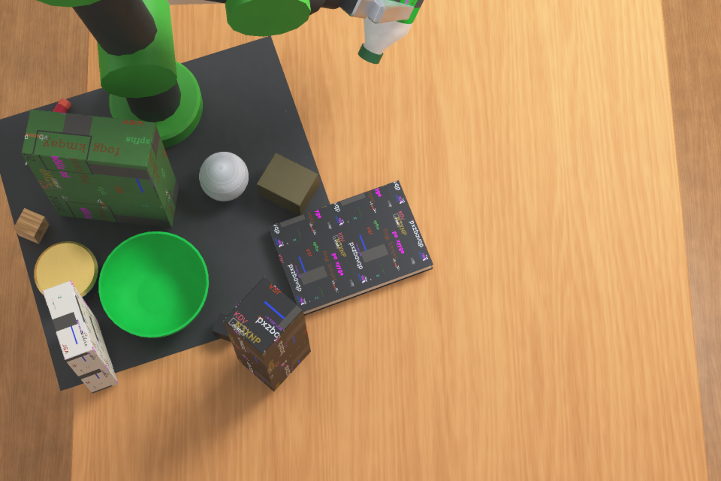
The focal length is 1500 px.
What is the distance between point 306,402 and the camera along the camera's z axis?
6.392 feet

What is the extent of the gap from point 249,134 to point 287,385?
0.36 meters

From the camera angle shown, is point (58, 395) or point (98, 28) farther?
point (58, 395)

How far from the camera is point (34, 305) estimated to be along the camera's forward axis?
280.8 cm

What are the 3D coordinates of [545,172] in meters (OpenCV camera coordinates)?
(0.253, -0.093, 2.046)

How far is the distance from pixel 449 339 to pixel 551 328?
0.446ft

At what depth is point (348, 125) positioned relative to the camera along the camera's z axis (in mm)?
2074

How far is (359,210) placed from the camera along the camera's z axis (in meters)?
2.01

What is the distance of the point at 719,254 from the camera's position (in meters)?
2.82

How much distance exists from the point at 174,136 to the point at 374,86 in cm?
28.7

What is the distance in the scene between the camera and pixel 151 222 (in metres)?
2.02

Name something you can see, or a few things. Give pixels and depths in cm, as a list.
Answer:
- ball (224, 176): 198.3 cm

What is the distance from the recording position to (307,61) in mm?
2106

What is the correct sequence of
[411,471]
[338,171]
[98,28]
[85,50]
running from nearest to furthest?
[98,28] < [411,471] < [338,171] < [85,50]

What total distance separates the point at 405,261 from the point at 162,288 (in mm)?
327

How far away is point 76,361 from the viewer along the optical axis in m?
1.81

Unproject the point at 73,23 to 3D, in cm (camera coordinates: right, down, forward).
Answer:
(-57.6, -43.4, 299.6)

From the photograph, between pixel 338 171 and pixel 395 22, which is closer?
pixel 395 22
